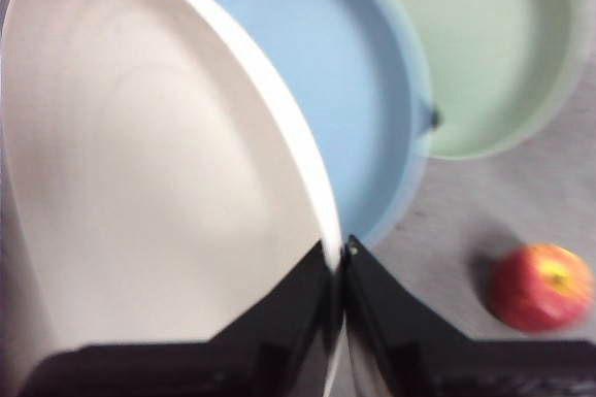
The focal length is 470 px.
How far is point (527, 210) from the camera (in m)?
0.447
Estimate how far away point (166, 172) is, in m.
0.174
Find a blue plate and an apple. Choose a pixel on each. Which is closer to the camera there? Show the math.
Blue plate: pixel (342, 45), depth ≈ 28.9 cm
Apple: pixel (541, 286), depth ≈ 35.3 cm
Depths: 28.9 < 35.3
Closer to the camera: blue plate
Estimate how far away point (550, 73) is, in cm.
35.4
